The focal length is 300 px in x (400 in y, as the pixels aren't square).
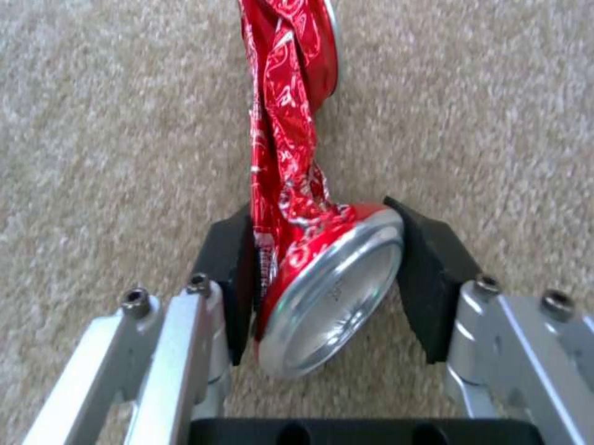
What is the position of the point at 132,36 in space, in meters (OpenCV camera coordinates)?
(-0.082, -0.068, 0.146)

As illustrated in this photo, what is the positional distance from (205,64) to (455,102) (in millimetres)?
117

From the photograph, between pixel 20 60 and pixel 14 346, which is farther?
pixel 20 60

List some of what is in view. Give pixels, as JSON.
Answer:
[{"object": "can", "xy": [309, 247]}]

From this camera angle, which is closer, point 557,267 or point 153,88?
point 557,267

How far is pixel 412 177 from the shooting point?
127mm

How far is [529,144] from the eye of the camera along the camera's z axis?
12.5 centimetres

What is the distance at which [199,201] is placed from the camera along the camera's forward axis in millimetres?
130

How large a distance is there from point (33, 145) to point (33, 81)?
1.06 inches

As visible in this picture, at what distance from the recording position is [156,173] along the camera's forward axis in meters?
0.131

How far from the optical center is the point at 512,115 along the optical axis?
0.129m

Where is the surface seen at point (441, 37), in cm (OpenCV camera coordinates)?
(6.7, -6.4, 13.8)

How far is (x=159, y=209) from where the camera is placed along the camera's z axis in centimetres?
12.8

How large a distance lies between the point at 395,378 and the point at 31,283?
0.475 feet

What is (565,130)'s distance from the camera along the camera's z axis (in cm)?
12.5

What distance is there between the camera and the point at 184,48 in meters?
0.145

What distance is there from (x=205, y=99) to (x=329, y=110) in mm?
58
